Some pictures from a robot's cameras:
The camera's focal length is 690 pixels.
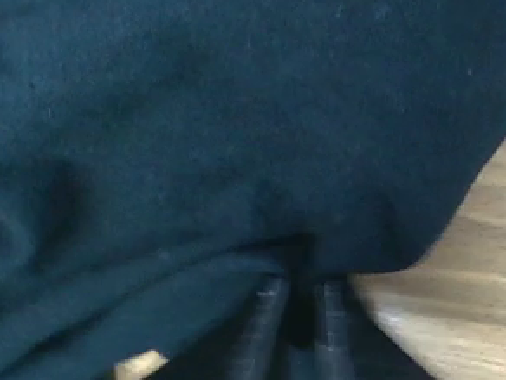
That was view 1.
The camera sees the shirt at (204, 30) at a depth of 14.2 centimetres.
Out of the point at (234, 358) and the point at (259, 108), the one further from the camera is the point at (259, 108).
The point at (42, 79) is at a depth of 15.3 centimetres.
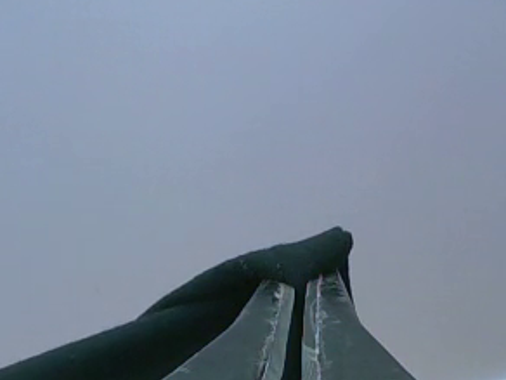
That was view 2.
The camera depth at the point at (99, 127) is 67.8 centimetres.
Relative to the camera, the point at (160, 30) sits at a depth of 63.9 centimetres.
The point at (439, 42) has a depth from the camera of 66.4 centimetres.
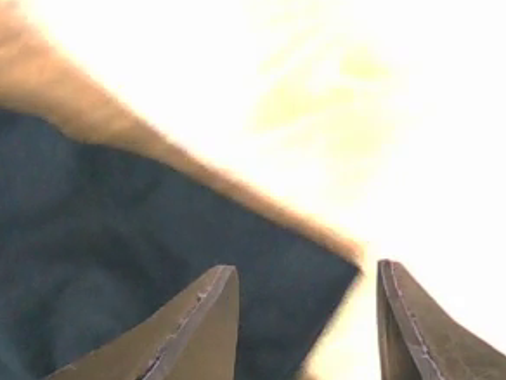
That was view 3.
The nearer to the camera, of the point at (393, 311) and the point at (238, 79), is the point at (393, 311).
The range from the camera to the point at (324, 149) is 21.2 centimetres.
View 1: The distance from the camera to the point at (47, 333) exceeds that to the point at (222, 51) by 3.3 centimetres.
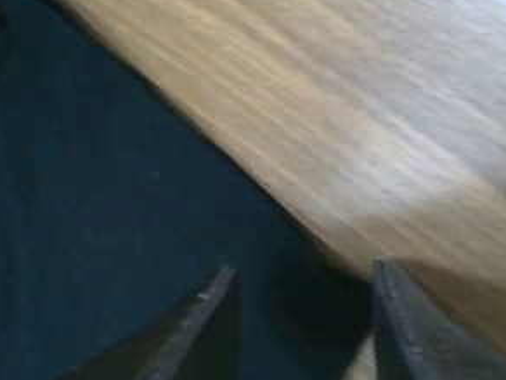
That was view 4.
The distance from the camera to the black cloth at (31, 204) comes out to 22.5 centimetres.
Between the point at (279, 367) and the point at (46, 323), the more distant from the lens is the point at (46, 323).
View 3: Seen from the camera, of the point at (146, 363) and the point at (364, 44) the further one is the point at (364, 44).
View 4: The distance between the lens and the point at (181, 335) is 10.3 centimetres.
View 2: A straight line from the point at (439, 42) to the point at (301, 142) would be 17.1 centimetres long.
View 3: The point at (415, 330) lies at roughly 10.0 centimetres from the camera.
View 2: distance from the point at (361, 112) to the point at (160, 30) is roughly 21.2 centimetres
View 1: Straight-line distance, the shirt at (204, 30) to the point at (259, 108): 1.9 centimetres.
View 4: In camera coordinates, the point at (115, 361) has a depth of 9.4 centimetres.
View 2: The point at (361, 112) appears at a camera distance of 69.2 centimetres.
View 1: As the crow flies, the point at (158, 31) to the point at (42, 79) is 2.9 centimetres.
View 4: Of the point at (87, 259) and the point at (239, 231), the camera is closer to the point at (239, 231).
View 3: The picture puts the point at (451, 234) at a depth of 21.4 centimetres.
